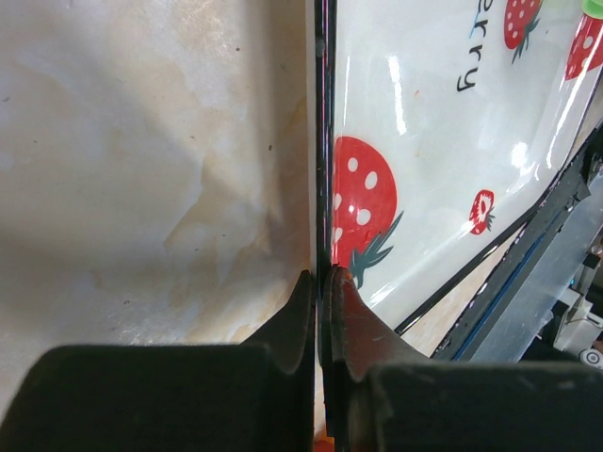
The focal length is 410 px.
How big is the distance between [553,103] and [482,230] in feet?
0.315

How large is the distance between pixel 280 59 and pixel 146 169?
0.046m

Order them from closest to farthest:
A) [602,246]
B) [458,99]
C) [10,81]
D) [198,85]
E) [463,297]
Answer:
[10,81], [198,85], [458,99], [463,297], [602,246]

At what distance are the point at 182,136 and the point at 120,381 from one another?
0.255 ft

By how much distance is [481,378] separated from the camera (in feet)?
0.108

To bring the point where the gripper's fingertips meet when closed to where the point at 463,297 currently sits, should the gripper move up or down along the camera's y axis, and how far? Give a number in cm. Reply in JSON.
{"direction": "down", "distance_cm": 4.2}

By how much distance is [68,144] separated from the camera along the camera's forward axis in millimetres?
86

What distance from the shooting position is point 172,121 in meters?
0.099

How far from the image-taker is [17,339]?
9.8 centimetres

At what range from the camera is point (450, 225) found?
233 millimetres

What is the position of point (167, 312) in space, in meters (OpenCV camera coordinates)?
(-0.040, 0.026, 0.125)

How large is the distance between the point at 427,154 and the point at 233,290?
103 millimetres

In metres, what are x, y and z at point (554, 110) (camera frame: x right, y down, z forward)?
(0.174, -0.079, 0.268)

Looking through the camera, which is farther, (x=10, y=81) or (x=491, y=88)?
(x=491, y=88)

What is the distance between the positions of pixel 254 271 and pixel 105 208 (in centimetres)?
5.8

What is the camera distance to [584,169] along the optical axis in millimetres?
421

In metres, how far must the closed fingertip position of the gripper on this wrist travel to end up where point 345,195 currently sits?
0.032

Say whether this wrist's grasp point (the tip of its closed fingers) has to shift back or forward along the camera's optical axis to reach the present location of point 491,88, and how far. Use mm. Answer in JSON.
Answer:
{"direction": "forward", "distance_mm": 40}

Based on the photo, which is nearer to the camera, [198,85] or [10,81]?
[10,81]

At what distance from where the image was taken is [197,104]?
10.1 cm

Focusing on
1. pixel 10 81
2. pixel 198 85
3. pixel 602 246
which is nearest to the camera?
pixel 10 81

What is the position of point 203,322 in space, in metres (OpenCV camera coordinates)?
(-0.033, 0.032, 0.138)

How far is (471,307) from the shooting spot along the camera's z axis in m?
0.369

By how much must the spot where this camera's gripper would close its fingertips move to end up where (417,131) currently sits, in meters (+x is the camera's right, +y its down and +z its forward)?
(0.039, -0.059, 0.017)

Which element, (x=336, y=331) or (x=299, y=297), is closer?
(x=336, y=331)

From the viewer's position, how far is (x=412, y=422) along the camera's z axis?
0.102 feet
